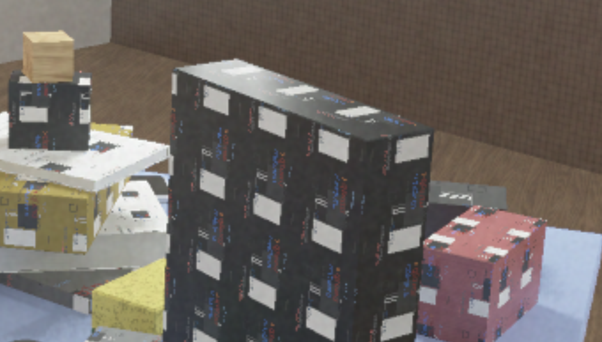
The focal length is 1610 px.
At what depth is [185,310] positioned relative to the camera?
1.088 meters

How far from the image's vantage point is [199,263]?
106.7 cm

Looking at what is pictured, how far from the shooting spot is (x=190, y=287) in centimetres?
107.9

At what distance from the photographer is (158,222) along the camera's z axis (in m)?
1.456

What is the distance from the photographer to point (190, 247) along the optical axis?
1.072 meters

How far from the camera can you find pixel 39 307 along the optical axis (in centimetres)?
137.2
